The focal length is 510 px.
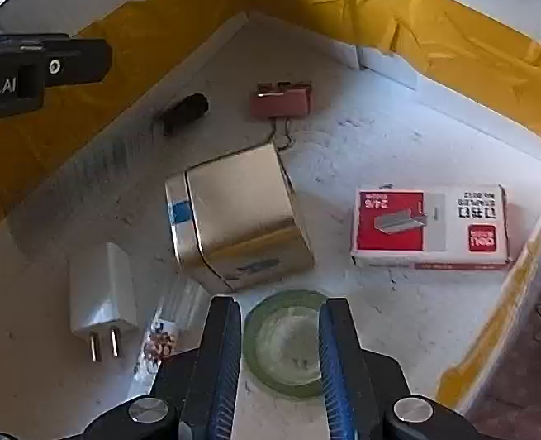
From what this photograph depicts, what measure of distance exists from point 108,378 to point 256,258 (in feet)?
0.330

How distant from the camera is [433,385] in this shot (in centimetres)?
20.1

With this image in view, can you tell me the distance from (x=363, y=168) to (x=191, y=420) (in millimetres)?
190

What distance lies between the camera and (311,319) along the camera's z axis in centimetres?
22.5

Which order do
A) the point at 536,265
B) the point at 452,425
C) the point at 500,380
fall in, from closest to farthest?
the point at 452,425
the point at 536,265
the point at 500,380

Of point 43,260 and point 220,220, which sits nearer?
point 220,220

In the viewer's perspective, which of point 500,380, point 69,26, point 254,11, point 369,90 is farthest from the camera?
point 254,11

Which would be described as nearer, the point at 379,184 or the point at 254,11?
the point at 379,184

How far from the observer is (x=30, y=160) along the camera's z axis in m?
0.242

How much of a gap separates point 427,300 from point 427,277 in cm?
1.1

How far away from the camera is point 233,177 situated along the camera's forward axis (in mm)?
211

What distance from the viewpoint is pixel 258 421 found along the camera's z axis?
213 mm

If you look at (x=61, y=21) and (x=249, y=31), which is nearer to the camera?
(x=61, y=21)

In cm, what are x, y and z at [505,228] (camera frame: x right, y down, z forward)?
(10.3, 0.5, 20.6)

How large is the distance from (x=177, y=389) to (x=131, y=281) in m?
0.172

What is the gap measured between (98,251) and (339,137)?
0.136m

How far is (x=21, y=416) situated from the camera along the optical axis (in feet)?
0.775

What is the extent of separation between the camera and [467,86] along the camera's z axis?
223 millimetres

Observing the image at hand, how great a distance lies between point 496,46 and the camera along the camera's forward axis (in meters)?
0.188

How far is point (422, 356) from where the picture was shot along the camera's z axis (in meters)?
0.208

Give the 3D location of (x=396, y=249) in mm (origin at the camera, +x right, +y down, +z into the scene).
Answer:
(54, 13, 215)

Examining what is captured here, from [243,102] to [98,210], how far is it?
10.3 cm

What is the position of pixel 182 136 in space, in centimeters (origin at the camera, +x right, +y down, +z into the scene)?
(-5.0, -4.7, 28.3)
